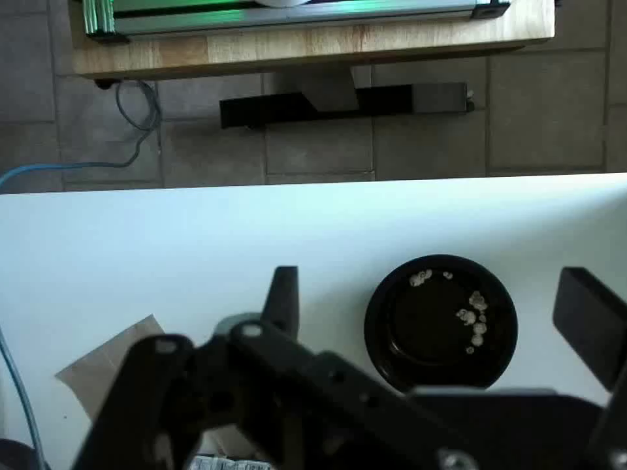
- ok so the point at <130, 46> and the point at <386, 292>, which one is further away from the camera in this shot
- The point at <130, 46>.
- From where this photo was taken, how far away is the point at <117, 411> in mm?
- ~91 millimetres.
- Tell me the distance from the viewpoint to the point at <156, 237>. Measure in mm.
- ~663 millimetres.
